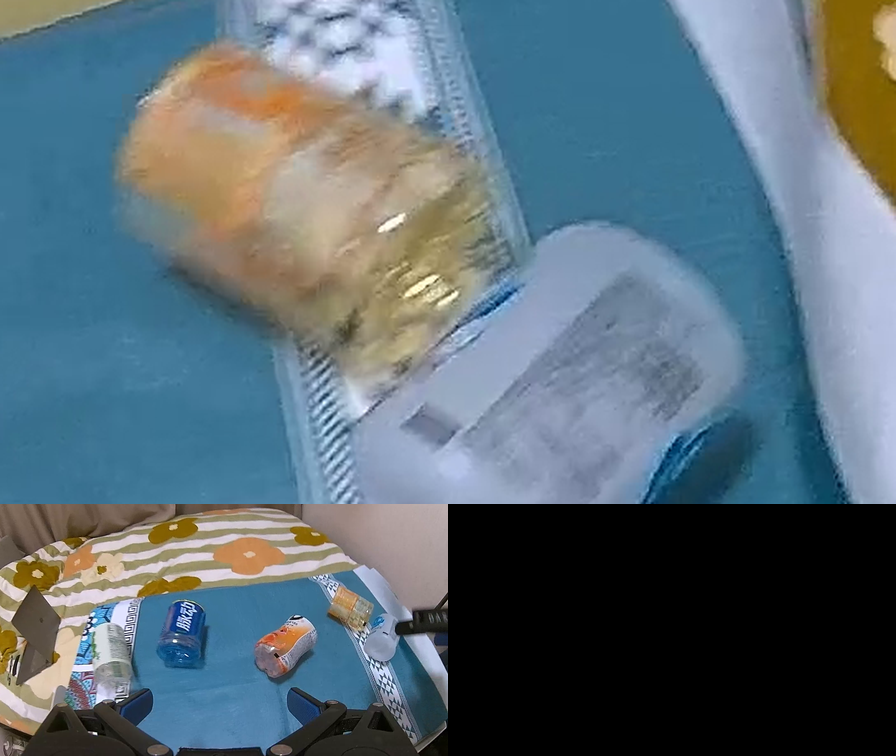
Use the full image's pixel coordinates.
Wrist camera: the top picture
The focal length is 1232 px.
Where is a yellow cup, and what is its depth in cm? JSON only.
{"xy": [325, 210], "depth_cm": 27.0}
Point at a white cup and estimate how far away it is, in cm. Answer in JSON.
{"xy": [554, 410], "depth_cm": 23.2}
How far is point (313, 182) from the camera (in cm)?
27.2
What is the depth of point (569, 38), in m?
0.364
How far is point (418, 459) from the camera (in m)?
0.232
